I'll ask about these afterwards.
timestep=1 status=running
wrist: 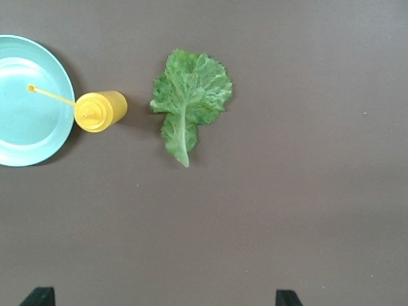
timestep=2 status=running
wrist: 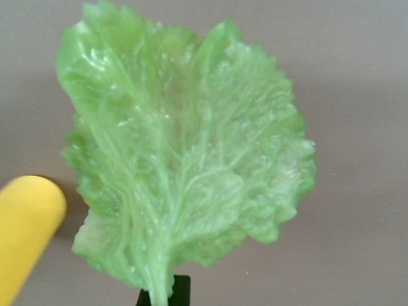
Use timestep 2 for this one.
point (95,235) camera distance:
14 cm
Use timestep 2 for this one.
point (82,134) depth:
14 cm
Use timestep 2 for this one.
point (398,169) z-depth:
29 cm
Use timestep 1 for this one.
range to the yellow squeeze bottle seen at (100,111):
45 cm
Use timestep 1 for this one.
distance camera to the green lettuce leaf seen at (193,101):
57 cm
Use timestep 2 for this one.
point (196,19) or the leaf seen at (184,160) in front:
The leaf seen at (184,160)
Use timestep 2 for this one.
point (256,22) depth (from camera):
25 cm
